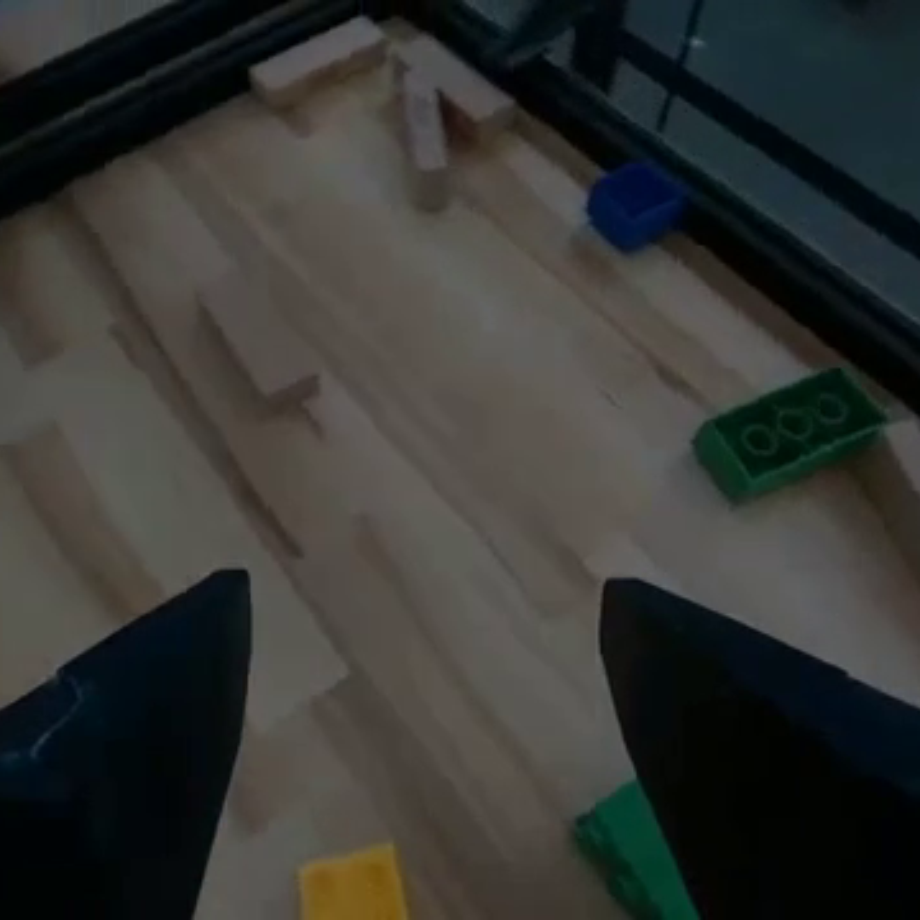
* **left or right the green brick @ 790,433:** right
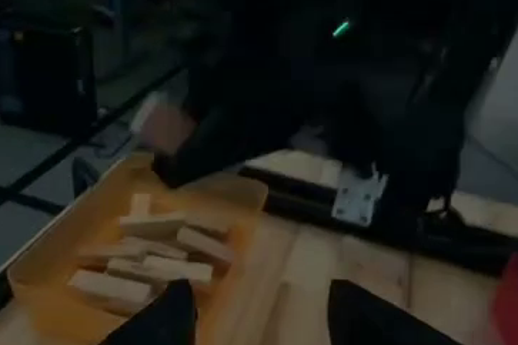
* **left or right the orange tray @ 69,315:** left
